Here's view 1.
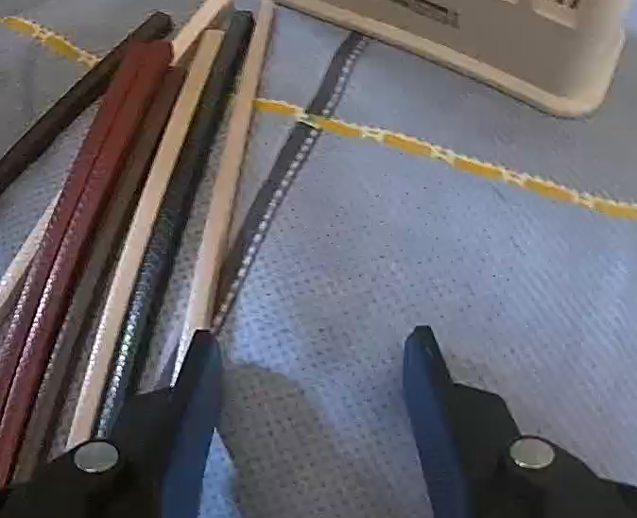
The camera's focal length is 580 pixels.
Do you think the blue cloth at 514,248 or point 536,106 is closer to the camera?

the blue cloth at 514,248

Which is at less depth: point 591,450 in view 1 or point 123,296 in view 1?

point 591,450 in view 1

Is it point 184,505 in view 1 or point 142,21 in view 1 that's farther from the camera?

point 142,21 in view 1

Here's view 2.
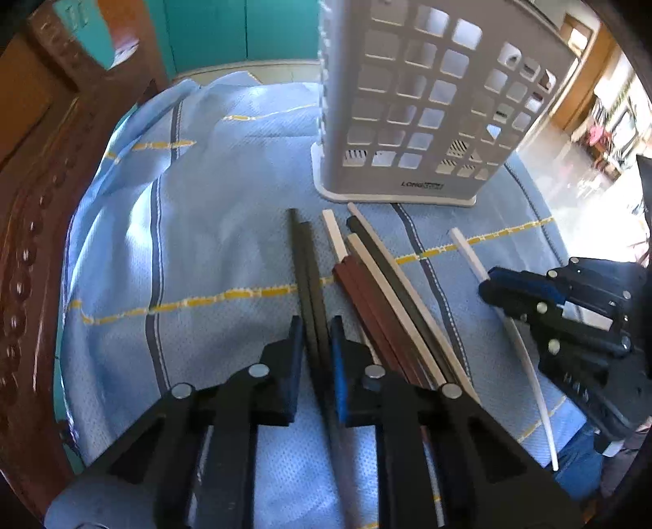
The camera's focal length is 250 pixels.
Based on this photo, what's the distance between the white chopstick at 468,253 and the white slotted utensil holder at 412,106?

10.7 centimeters

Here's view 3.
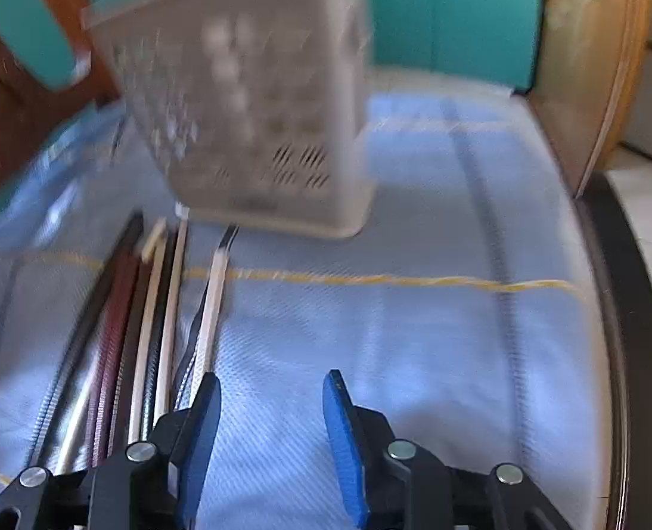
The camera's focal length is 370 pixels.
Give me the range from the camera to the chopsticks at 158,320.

18.4 centimeters

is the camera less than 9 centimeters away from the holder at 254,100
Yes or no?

no

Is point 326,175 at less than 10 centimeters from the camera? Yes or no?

no

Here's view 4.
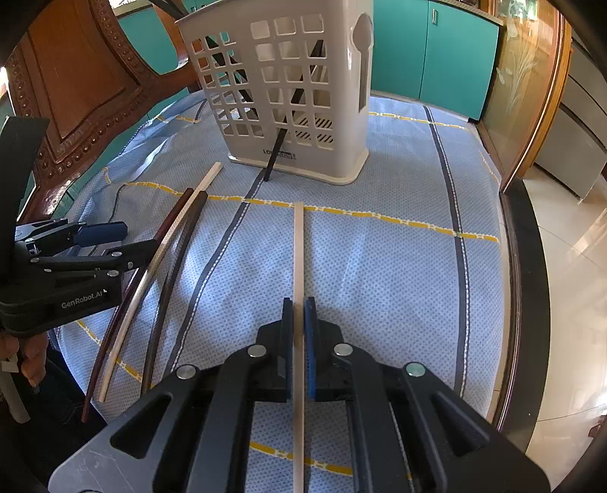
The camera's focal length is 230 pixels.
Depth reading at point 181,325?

12.9 centimeters

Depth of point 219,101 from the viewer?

16.5 centimeters

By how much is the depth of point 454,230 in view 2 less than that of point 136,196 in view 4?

4.1 centimeters

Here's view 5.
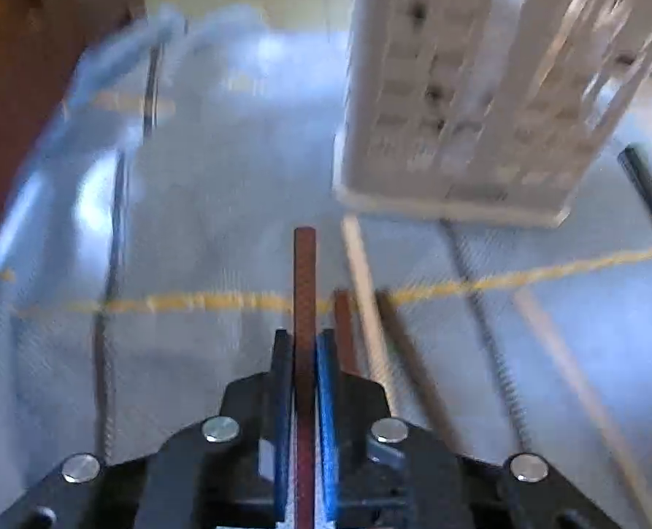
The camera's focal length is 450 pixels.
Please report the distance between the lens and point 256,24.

32.4 centimeters

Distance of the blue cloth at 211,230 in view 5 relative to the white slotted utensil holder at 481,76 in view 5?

13.7 centimeters

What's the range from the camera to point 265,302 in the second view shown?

12.6 centimeters

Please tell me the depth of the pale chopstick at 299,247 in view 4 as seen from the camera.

15.1 centimeters

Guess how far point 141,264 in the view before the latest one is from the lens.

14.5 centimeters

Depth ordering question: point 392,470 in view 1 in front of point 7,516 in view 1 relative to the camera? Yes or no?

no

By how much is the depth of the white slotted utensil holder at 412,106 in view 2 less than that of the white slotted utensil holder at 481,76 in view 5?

6.6 centimeters

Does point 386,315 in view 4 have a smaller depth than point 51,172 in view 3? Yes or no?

yes

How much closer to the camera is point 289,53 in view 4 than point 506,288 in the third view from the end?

7.8 centimeters

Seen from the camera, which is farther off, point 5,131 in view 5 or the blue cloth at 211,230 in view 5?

the blue cloth at 211,230 in view 5

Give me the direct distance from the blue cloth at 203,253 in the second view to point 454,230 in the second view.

16.6 centimeters

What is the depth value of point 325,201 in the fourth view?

17.2 centimeters

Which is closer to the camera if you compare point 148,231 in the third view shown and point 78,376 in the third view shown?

point 78,376 in the third view shown

